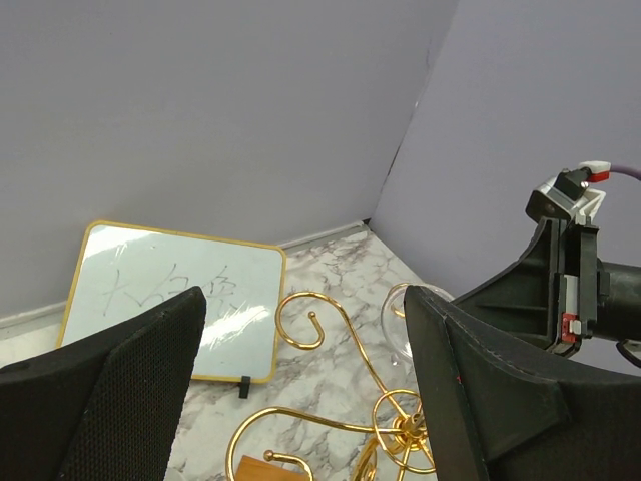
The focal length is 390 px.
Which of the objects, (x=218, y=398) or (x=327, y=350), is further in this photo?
(x=327, y=350)

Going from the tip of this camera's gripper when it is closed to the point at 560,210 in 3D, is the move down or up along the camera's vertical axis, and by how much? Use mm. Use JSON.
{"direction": "up", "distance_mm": 48}

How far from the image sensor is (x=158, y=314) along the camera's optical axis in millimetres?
110

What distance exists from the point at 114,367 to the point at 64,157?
1.690ft

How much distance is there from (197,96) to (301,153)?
0.781 ft

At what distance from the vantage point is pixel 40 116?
1.464 feet

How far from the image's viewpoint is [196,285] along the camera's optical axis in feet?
1.938

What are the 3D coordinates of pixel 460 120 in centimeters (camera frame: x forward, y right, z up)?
(77.9, 27.1, 24.9)

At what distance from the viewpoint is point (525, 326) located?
0.913 feet

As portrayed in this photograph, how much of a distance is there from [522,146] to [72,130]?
2.295ft

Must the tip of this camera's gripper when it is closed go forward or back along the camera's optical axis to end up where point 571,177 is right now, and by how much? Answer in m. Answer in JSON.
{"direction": "forward", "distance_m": 0.171}

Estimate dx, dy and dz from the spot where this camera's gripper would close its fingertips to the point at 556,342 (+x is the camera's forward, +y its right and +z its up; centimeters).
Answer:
(10.6, 15.9, -4.5)

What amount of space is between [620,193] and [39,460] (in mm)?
744

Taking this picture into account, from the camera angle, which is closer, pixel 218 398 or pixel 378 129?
pixel 218 398

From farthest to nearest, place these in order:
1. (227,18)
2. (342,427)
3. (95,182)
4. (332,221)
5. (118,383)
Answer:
(332,221)
(342,427)
(95,182)
(227,18)
(118,383)

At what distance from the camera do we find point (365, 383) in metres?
0.653

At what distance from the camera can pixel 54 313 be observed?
606 mm

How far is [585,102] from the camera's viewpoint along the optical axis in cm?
60.4

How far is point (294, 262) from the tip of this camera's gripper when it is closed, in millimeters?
687

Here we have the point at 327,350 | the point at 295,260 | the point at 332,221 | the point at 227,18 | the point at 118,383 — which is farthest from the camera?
the point at 332,221

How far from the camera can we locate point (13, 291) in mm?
567

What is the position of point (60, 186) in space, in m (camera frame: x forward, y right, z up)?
(0.512, -0.347, 0.078)

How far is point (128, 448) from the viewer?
0.292ft

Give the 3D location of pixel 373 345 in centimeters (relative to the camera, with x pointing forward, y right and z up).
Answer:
(71.9, 8.9, -18.2)

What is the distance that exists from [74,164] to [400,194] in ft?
2.224

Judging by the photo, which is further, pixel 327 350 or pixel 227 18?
pixel 327 350

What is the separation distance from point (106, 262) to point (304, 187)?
0.393 m
